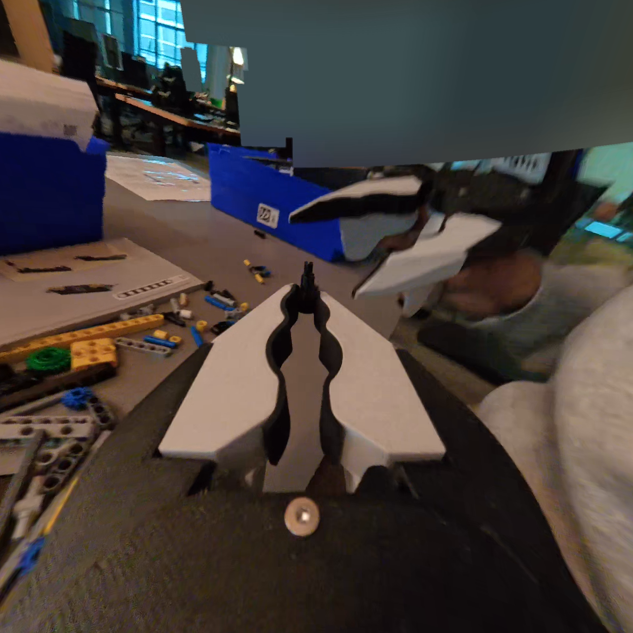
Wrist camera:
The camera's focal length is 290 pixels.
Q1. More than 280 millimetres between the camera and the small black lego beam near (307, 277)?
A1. no

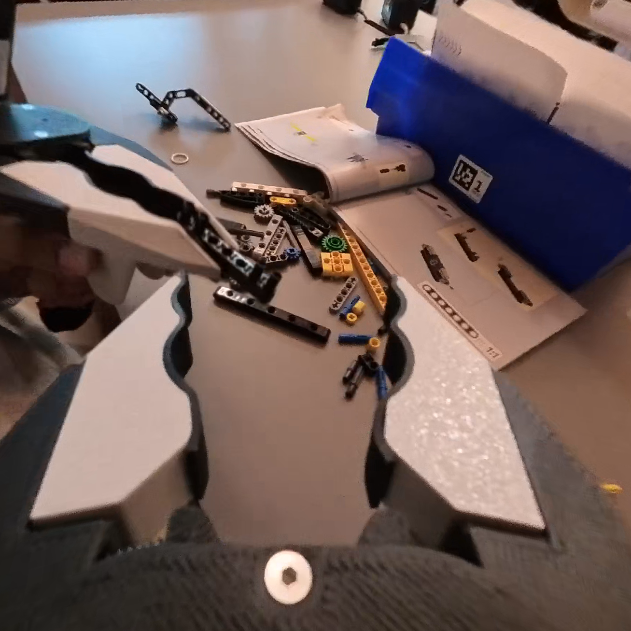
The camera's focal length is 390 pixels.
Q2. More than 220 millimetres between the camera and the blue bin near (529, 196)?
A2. yes

